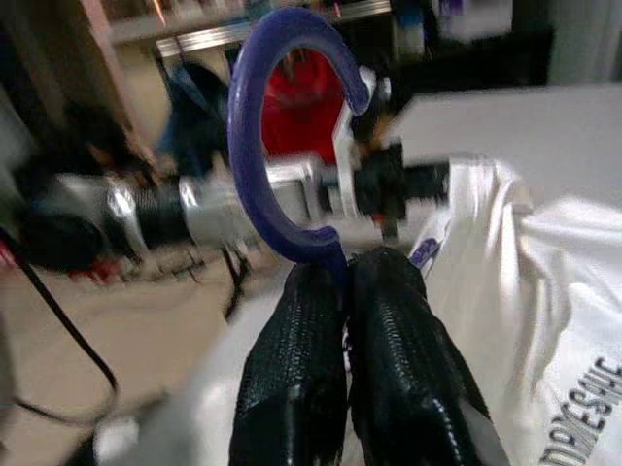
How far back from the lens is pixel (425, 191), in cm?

32.8

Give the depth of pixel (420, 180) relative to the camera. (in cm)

32.9

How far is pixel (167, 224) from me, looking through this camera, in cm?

33.5

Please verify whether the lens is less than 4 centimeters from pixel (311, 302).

No

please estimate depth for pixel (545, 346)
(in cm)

24.5

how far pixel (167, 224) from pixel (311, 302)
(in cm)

29.1

